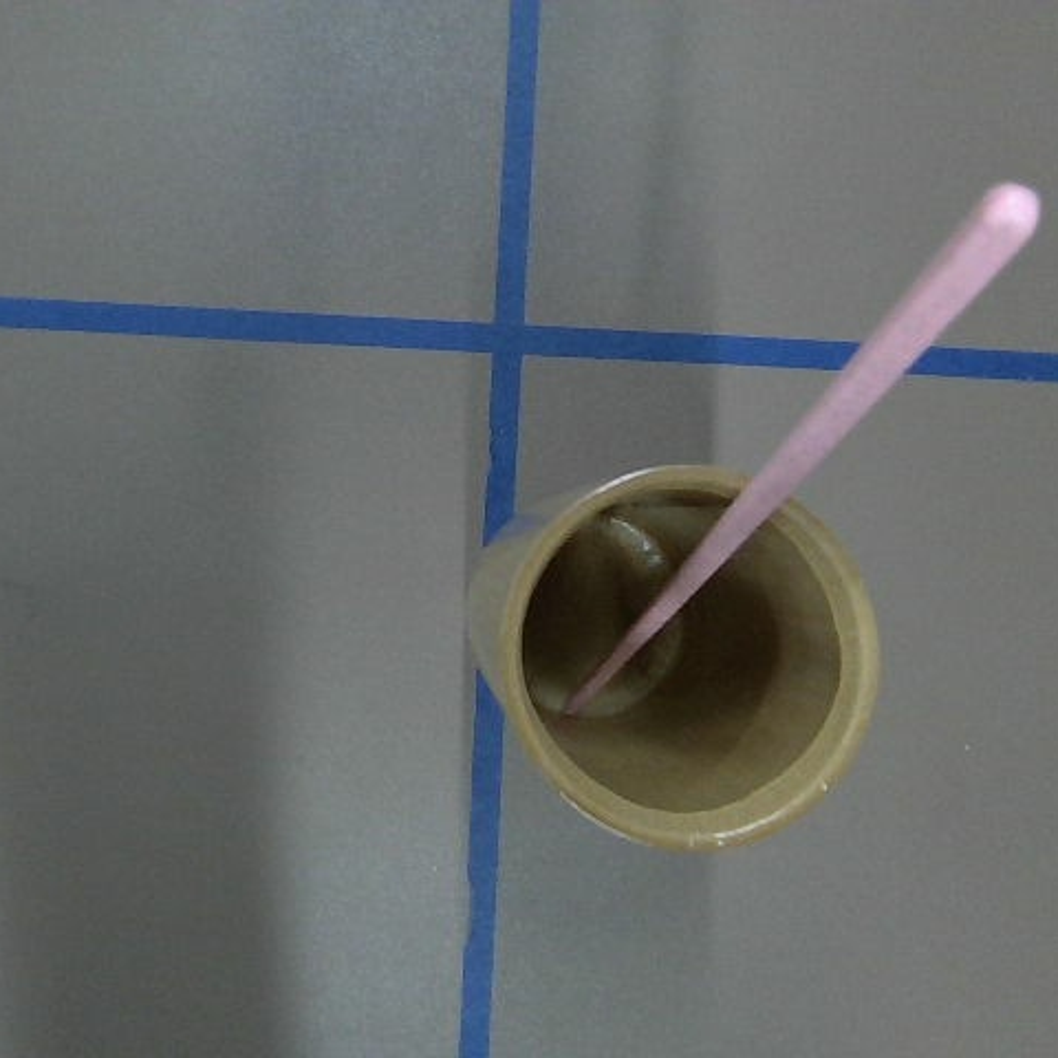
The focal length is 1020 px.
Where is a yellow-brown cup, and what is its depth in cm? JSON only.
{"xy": [737, 715], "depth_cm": 27.0}
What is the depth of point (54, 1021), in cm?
33.7
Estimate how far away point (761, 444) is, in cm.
34.8
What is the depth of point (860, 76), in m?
0.350
